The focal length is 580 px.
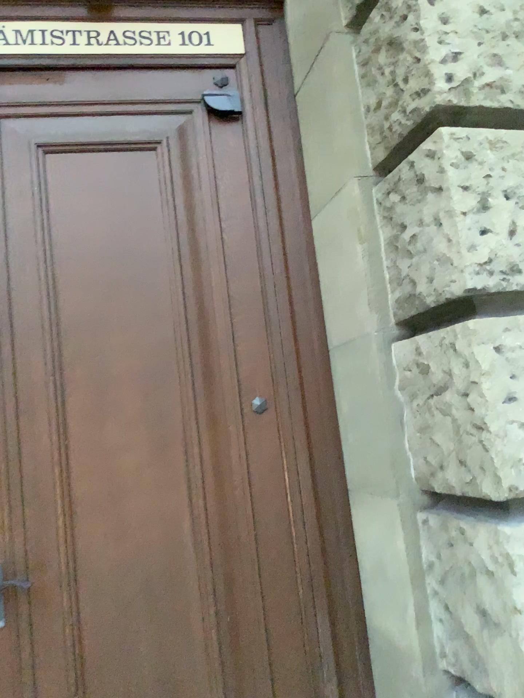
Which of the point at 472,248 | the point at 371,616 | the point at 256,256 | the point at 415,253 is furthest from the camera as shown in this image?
the point at 256,256

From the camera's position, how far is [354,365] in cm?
195

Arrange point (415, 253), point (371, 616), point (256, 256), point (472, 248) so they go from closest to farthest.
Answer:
1. point (472, 248)
2. point (415, 253)
3. point (371, 616)
4. point (256, 256)

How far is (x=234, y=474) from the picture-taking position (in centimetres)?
206

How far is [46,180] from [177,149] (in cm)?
49

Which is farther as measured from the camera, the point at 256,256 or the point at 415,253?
the point at 256,256

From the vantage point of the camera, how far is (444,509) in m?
1.64

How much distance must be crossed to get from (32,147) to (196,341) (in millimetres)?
926

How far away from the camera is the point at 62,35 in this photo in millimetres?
2172

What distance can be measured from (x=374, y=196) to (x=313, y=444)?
34.7 inches

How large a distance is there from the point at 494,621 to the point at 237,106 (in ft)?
6.28

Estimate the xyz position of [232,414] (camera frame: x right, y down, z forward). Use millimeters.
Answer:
(-104, 264, 2094)

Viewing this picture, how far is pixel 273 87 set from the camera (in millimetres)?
2283

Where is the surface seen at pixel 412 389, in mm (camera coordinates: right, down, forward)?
(441, 141, 1690)

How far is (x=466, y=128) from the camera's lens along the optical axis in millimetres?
1568

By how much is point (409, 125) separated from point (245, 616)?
65.3 inches

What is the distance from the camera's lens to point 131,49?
7.27 feet

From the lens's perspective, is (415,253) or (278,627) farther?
(278,627)

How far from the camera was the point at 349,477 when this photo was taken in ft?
6.76

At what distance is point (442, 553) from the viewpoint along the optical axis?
1.62 metres

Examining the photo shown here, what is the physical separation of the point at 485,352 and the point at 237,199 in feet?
3.88

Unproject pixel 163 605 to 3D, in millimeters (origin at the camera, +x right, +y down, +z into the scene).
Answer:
(-325, 886, 1946)

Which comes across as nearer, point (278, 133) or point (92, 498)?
point (92, 498)
